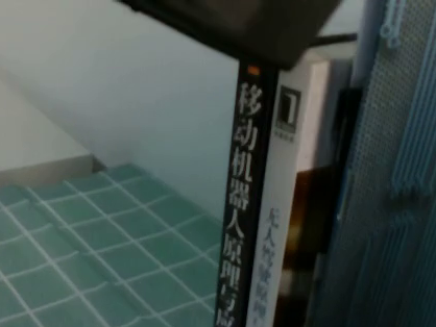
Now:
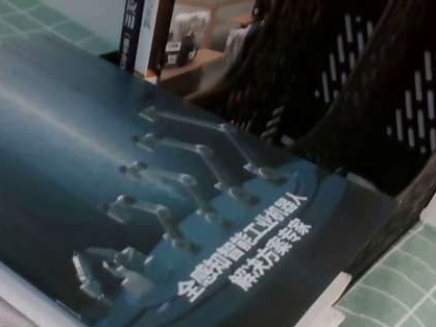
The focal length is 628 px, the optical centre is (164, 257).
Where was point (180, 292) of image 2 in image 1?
out of view
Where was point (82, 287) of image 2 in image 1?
out of view
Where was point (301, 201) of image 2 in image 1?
out of view
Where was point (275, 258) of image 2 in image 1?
out of view
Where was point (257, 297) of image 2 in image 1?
out of view
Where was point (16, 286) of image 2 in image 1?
out of view
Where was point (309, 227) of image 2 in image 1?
out of view
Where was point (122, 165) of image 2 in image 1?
out of view
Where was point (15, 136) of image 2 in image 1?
out of view
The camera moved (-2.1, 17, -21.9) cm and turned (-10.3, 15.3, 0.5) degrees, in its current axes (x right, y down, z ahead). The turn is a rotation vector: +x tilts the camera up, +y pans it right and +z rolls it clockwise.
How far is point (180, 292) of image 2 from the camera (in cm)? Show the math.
In image 1: out of view, so can't triangulate
Depth ≈ 27.6 cm
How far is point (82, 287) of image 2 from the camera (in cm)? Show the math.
In image 1: out of view, so can't triangulate
Depth ≈ 26.5 cm
